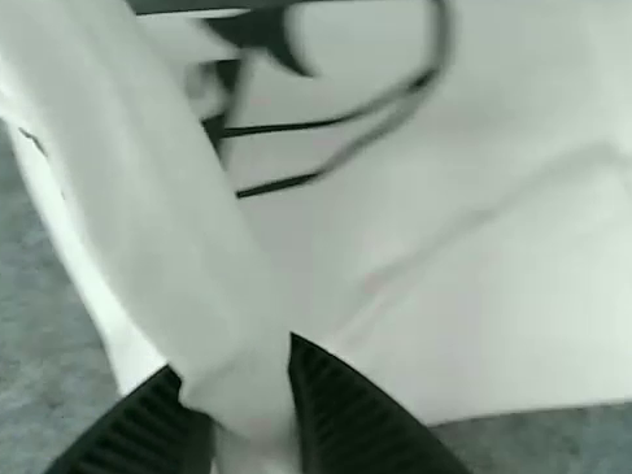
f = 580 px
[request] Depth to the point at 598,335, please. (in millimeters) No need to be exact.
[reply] 210 mm
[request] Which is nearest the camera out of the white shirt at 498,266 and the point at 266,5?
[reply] the point at 266,5
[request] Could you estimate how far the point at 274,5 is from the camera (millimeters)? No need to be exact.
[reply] 167 mm
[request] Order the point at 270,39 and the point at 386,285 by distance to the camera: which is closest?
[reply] the point at 270,39
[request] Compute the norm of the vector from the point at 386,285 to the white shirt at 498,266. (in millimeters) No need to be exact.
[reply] 44 mm
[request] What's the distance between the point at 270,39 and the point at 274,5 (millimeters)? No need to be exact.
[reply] 18 mm
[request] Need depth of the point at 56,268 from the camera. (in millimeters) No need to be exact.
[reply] 188 mm
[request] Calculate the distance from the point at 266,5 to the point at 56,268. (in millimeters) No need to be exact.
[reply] 105 mm
